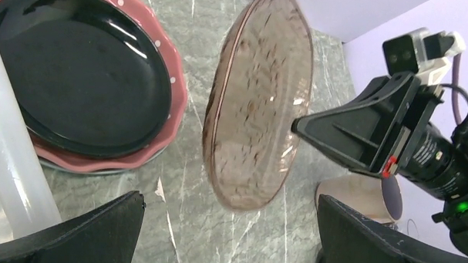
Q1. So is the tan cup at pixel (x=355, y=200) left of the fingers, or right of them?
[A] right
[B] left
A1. A

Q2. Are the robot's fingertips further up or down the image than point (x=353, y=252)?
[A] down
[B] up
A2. B

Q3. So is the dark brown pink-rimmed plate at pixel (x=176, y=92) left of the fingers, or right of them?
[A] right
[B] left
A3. B

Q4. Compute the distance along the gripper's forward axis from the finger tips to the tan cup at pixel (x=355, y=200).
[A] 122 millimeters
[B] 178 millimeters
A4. B

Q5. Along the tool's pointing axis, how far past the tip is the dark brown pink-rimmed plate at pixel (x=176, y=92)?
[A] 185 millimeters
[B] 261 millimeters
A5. A

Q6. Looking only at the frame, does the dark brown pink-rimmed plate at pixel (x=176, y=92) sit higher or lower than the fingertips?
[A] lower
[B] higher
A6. B

